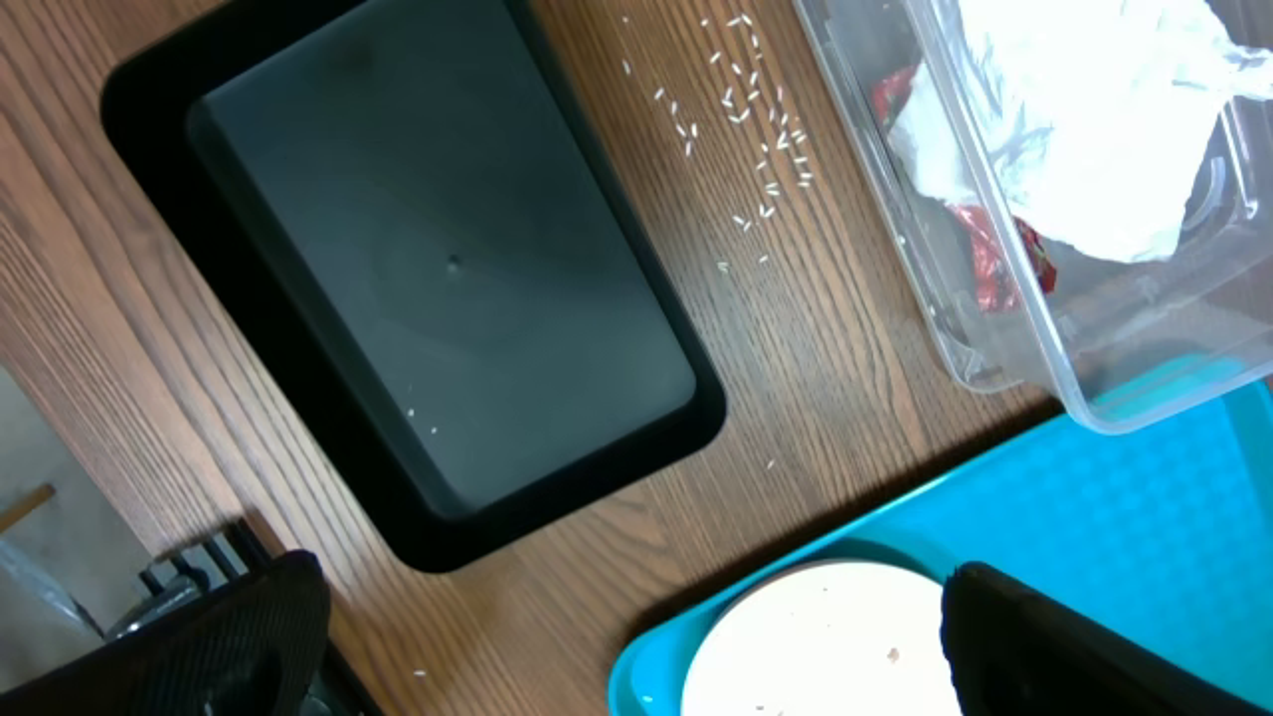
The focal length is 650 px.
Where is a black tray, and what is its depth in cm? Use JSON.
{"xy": [593, 434], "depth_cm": 35.5}
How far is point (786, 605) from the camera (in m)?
0.376
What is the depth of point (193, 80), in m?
0.298
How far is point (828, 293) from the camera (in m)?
0.344
